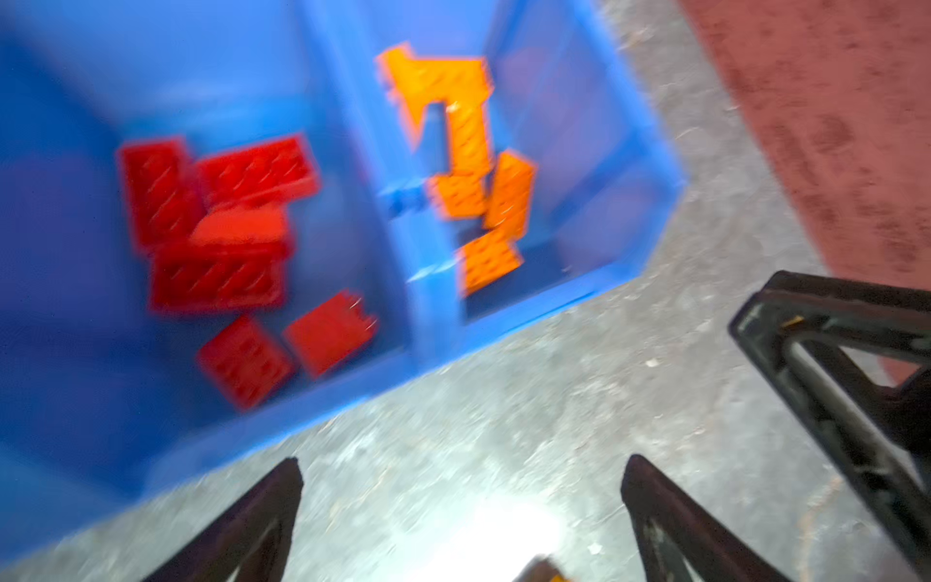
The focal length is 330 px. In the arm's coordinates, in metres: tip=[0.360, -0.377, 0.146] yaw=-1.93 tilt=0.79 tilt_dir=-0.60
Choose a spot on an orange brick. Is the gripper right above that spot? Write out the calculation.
Orange brick: pixel (489, 257)
Where the gripper would land: (411, 430)
Error right in the picture ≈ 0.049 m
Error up in the picture ≈ 0.110 m
Picture right, in the arm's axes = (cos(yaw), sin(yaw)) = (cos(-1.93), sin(-1.93)) = (-0.352, -0.936)
Picture up, in the arm's axes = (-sin(yaw), cos(yaw)) = (0.936, -0.352)
Move = error right × picture right + error up × picture up = 0.049 × (-0.352, -0.936) + 0.110 × (0.936, -0.352) = (0.086, -0.085) m
New position = tip + move = (0.360, -0.377) + (0.086, -0.085) = (0.446, -0.462) m
Length of the move = √(0.086² + (-0.085)²) = 0.121 m
Lined up (within 0.02 m)? 0.121 ≥ 0.02, so no
